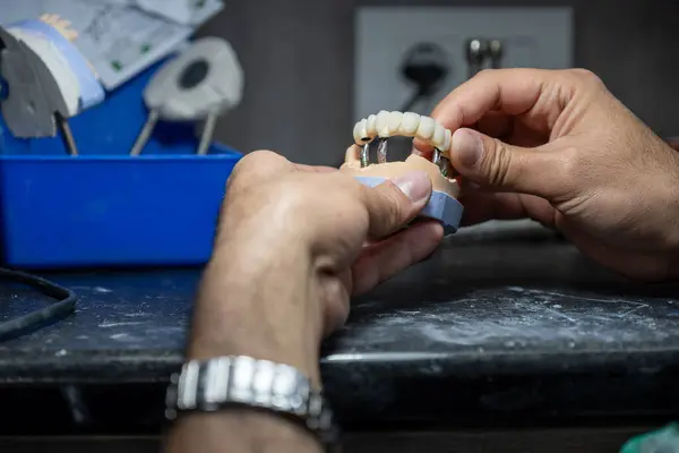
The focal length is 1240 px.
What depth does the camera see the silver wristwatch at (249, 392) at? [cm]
Somewhere near 50.3 cm.
